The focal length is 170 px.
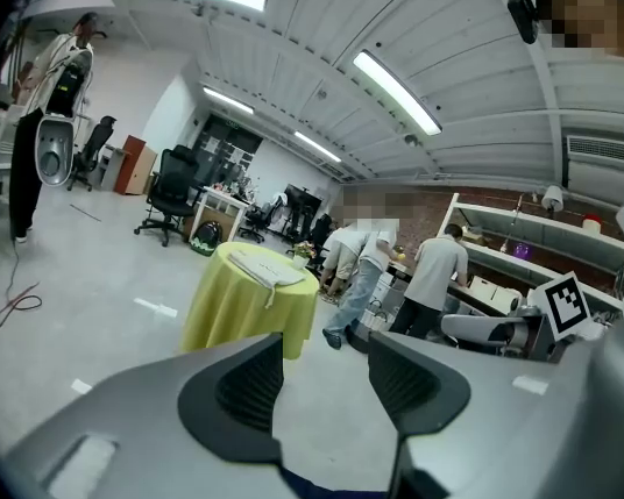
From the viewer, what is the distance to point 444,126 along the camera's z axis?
170.2cm

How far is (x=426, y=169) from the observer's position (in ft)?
8.469

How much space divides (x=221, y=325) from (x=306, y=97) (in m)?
3.571

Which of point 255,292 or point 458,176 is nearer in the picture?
point 255,292

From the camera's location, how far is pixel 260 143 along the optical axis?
463.4cm

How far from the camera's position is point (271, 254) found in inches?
39.35

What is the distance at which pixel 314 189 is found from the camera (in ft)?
17.606

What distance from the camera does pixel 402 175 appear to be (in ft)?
12.098

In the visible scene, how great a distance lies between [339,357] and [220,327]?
112.3 centimetres

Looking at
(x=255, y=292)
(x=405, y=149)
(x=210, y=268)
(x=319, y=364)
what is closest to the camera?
(x=255, y=292)

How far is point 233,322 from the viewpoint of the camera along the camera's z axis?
60.2cm

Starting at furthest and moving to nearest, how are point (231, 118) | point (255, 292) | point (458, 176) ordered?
point (231, 118), point (458, 176), point (255, 292)

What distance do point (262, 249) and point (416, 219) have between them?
285.6cm

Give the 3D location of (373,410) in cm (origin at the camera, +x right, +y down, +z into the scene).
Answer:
(37.9, 106.7, 87.7)

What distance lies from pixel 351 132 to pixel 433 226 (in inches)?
95.09

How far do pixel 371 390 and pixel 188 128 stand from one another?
587.7 centimetres

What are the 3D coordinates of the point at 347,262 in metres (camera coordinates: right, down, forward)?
(0.477, 0.173, 2.333)

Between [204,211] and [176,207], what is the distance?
15.84 inches

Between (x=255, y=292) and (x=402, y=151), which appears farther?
(x=402, y=151)

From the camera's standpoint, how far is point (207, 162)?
14.459 feet

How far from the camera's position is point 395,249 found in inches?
66.57

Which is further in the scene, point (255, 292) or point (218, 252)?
point (218, 252)

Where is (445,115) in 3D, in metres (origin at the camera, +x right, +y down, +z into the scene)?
(1.608, -1.683, 1.506)
